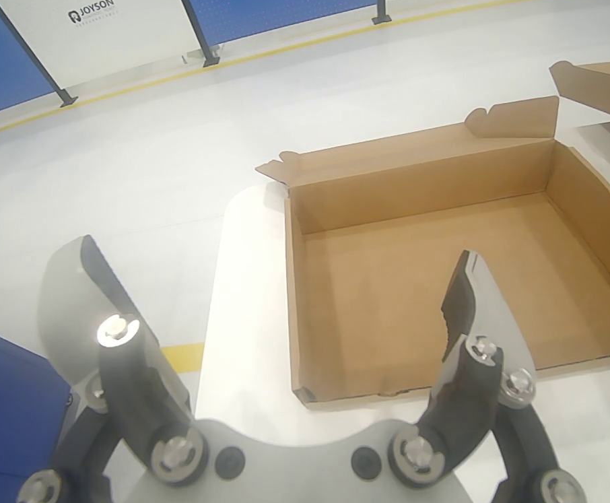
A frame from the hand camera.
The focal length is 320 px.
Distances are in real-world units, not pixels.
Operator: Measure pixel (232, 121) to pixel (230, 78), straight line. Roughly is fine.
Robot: Approximately 69 centimetres.
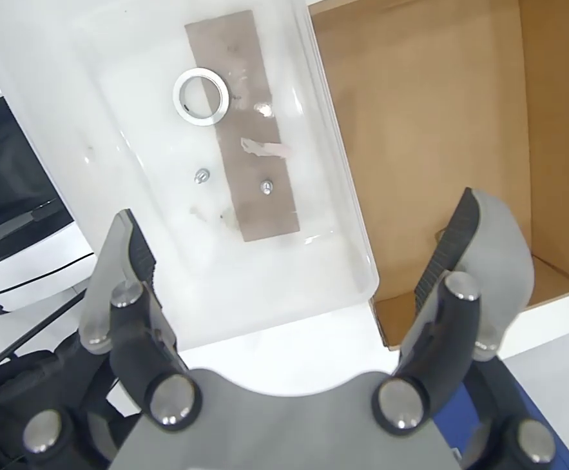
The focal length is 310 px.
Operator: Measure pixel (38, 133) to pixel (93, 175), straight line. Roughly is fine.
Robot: Approximately 6 centimetres.
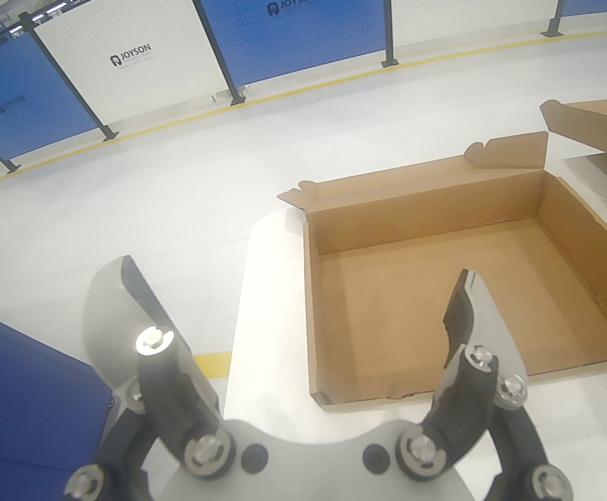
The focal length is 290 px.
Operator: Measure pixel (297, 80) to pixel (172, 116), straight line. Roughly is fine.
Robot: Approximately 137 centimetres.
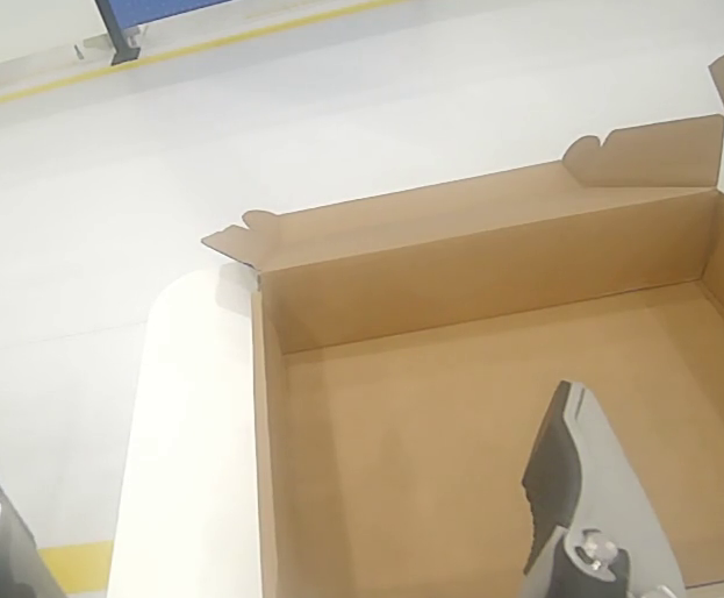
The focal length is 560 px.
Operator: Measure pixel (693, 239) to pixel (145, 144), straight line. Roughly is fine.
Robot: Approximately 216 centimetres.
